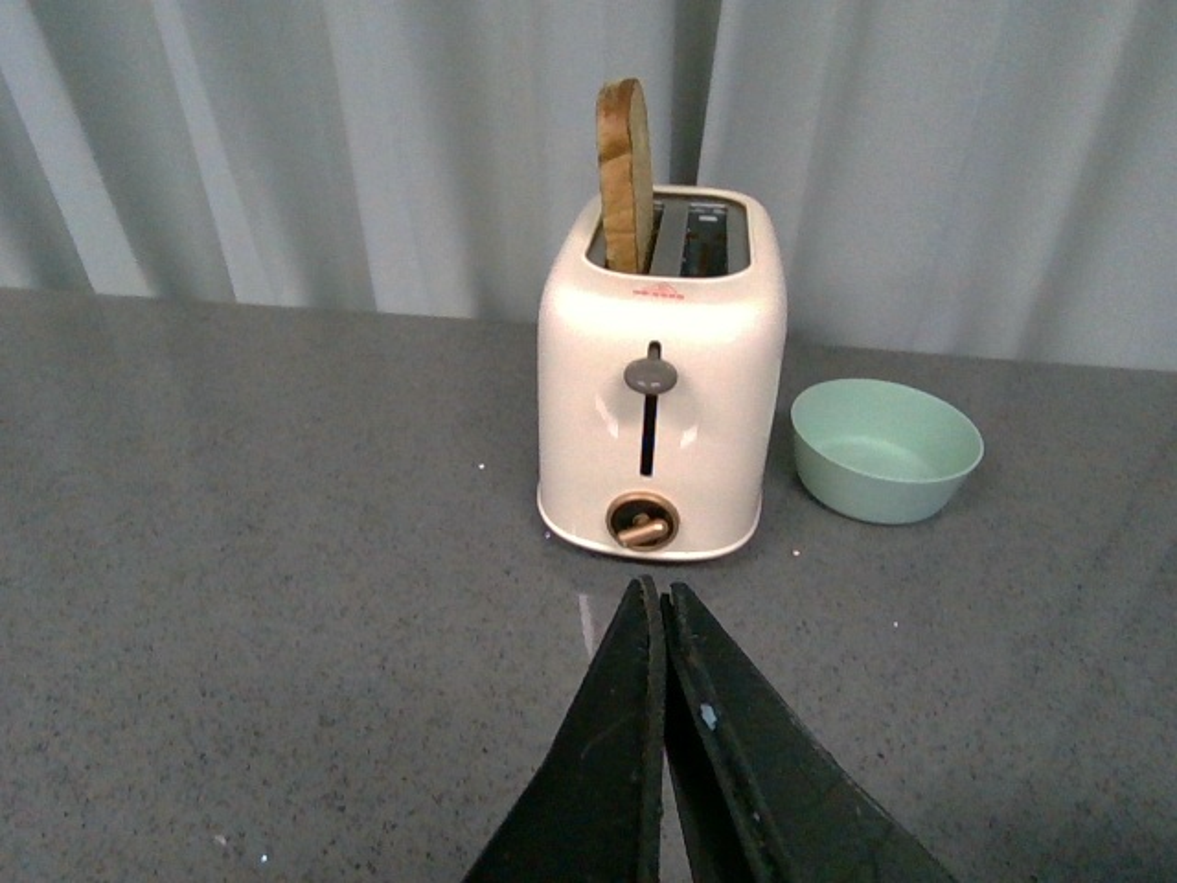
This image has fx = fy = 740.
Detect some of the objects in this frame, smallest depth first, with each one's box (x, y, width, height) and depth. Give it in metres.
1. white toaster: [537, 188, 250, 373]; 0.323 m
2. bread slice: [596, 77, 57, 197]; 0.373 m
3. mint green bowl: [791, 379, 193, 145]; 0.528 m

